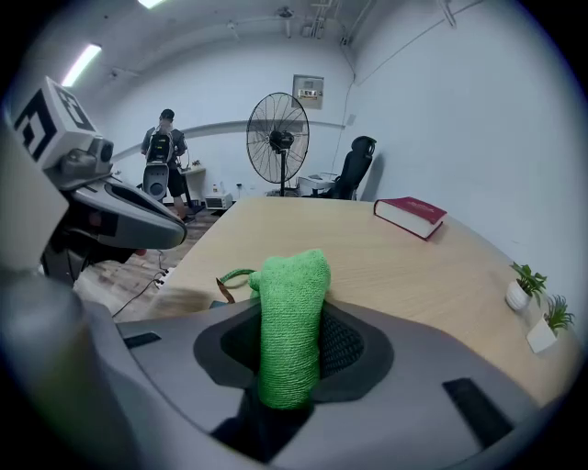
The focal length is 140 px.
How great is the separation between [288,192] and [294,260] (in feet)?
7.313

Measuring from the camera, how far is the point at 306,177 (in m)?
1.386

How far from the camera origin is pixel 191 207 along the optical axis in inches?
90.77

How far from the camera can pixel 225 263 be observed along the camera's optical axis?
18.8 centimetres

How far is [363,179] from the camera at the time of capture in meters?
1.573

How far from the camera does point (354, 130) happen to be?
5.522 ft

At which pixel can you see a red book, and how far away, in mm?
(411, 215), 299 mm

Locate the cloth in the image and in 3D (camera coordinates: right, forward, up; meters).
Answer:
(292, 312), at (-0.002, 0.071, -0.046)

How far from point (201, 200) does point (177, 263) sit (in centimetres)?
181.3

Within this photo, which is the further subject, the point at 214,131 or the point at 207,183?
the point at 207,183

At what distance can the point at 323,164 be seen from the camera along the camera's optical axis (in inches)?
85.04

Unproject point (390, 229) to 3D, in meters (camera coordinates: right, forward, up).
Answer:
(0.240, 0.318, 0.001)

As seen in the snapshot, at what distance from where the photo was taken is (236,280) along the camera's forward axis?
0.539ft

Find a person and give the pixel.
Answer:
(179, 145)

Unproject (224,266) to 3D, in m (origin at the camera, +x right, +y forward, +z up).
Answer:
(-0.101, 0.184, -0.053)

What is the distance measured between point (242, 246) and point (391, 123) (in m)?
1.608

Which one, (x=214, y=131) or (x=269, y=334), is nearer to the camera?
(x=269, y=334)

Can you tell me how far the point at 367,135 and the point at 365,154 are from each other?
55.4 cm

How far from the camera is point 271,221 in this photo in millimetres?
321

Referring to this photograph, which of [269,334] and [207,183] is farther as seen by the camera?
[207,183]
